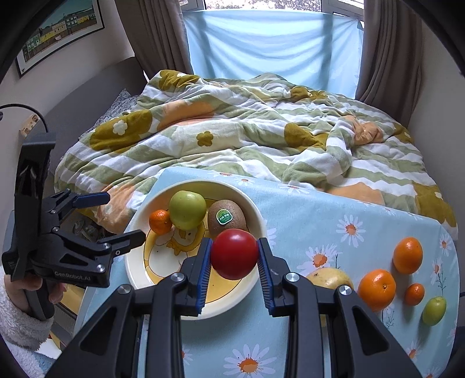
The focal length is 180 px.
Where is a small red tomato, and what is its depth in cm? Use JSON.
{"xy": [234, 248], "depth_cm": 10.2}
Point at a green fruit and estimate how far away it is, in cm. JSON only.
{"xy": [188, 206], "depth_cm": 22.8}
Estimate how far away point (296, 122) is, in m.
0.706
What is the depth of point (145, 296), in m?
0.064
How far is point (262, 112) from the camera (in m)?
0.698
